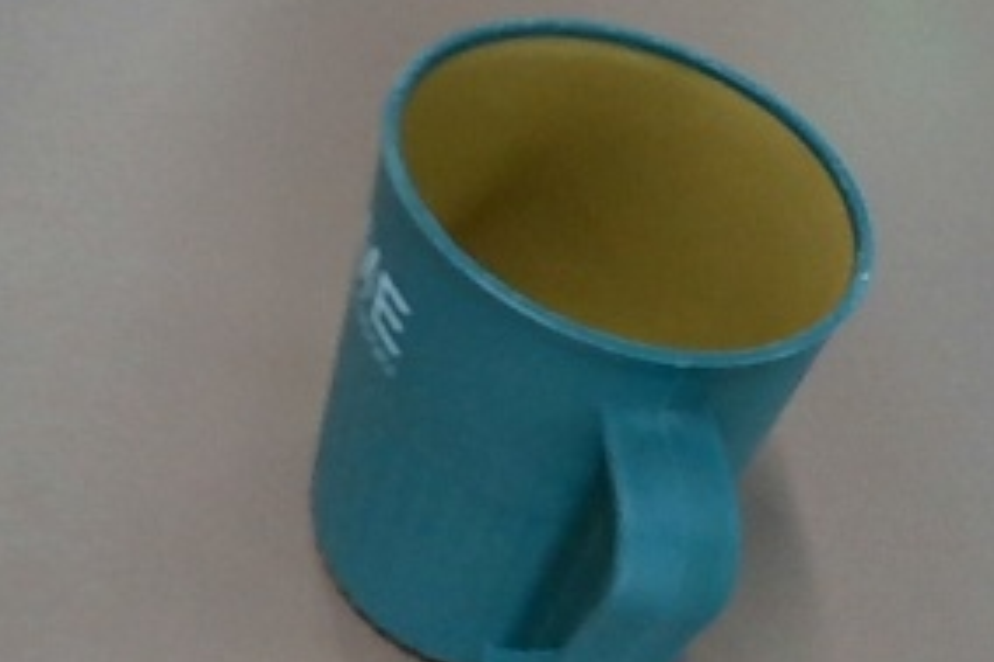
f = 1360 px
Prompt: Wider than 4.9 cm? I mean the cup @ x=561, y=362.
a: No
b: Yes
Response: b

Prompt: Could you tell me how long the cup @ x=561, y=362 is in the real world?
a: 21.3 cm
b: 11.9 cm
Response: b

